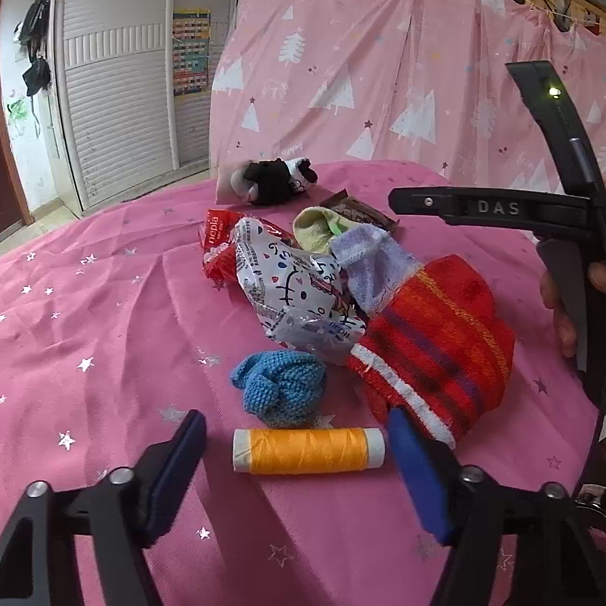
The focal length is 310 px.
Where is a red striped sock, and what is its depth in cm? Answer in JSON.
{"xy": [438, 344], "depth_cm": 11.9}
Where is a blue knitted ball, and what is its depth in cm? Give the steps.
Position in the image: (281, 388)
Edge pixels: (233, 386), (324, 390)
Span in the image = √((324 − 233)² + (390 − 386)²) = 91 px
Actual span ≈ 3.6 cm
Distance = focal length × actual span / span in the image = 310 × 3.6 / 91 = 12.3 cm
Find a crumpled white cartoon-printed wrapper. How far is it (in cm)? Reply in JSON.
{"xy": [299, 299], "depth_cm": 13.4}
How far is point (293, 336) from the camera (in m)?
0.126
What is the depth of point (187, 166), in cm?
199.3
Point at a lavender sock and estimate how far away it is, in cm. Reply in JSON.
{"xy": [372, 266], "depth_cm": 14.7}
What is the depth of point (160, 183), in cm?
189.7
